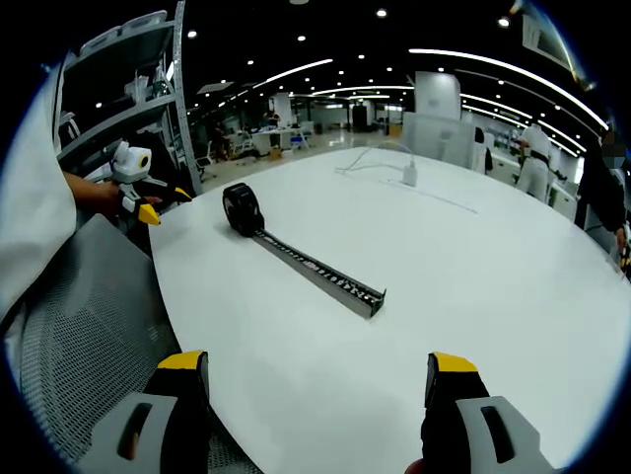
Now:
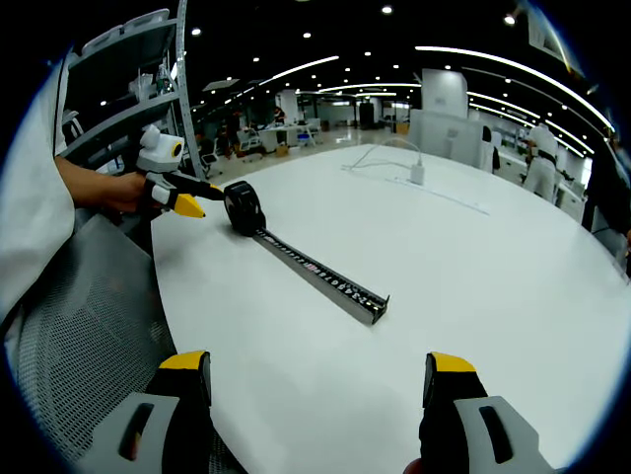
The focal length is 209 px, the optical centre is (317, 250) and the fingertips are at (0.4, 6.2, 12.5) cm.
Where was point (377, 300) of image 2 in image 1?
[375, 294]
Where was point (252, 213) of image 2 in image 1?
[251, 215]
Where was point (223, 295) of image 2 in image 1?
[224, 293]
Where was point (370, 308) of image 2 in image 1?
[368, 302]
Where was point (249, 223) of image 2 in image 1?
[248, 224]
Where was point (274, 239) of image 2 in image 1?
[273, 239]
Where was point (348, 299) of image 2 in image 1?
[347, 294]
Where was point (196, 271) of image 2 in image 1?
[196, 271]
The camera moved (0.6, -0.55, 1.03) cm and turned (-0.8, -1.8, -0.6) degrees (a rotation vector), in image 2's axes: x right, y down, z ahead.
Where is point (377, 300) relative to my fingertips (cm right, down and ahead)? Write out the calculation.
Match in image 1: (375, 294)
Lens distortion: small
Without the rotation = (375, 294) rotated by (0.8, 1.8, 0.6) degrees = (382, 292)
Parallax in y = 292 - 300 = -8 px, too small to triangulate
Depth by eye ≈ 19.7 cm
Right of the camera ≈ 5.9 cm
Down from the camera ≈ 4.9 cm
Offset = (right, down, depth) - fingertips = (5.9, 4.9, 19.7) - (0.4, 6.2, 12.5) = (5.5, -1.3, 7.2) cm
Would closing now pinch that exact spot? no
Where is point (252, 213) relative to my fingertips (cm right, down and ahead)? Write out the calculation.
Match in image 1: (251, 215)
Lens distortion: small
Without the rotation = (251, 215) rotated by (0.8, 1.8, 0.6) degrees = (258, 212)
Parallax in x = 258 - 252 = 6 px, too small to triangulate
Depth by eye ≈ 32.9 cm
Right of the camera ≈ -10.7 cm
Down from the camera ≈ -6.0 cm
Offset = (right, down, depth) - fingertips = (-10.7, -6.0, 32.9) - (0.4, 6.2, 12.5) = (-11.1, -12.2, 20.4) cm
Would closing now pinch that exact spot? no
